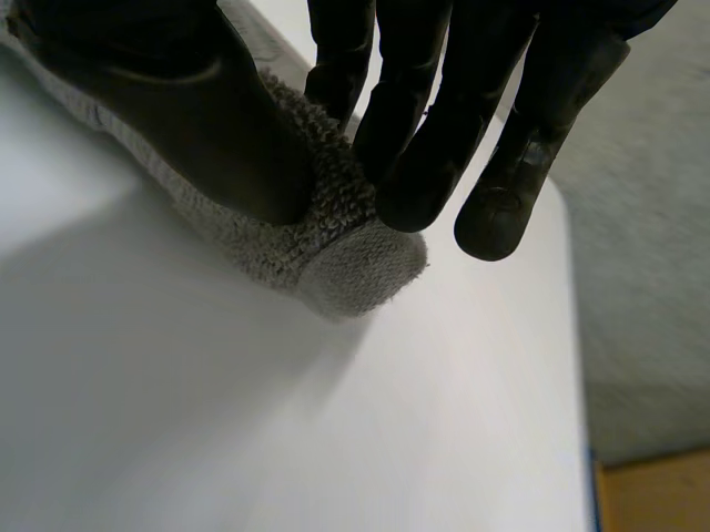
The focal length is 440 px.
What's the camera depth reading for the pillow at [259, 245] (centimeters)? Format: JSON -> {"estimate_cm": null}
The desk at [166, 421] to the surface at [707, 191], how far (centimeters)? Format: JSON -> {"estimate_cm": 71.4}
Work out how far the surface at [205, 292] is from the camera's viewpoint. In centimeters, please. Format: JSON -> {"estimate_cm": 16.7}
